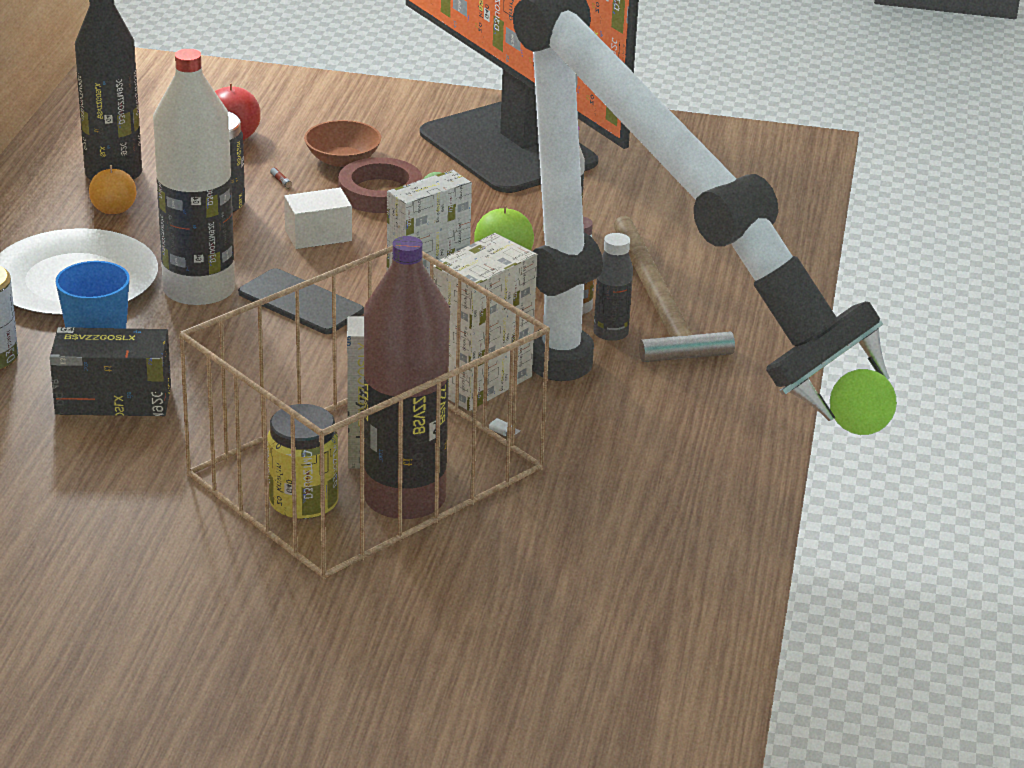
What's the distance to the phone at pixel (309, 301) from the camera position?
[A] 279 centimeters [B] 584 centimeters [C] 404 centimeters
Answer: A
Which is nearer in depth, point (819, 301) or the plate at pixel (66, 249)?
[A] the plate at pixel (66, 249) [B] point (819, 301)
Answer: B
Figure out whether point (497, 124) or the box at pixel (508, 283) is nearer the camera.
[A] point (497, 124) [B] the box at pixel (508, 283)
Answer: B
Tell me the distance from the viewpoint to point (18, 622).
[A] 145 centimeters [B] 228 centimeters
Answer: B
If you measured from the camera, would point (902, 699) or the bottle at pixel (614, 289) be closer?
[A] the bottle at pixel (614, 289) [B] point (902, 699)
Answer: A
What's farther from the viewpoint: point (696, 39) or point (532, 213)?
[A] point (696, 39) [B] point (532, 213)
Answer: A
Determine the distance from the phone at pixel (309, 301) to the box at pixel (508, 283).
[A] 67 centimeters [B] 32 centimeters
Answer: B
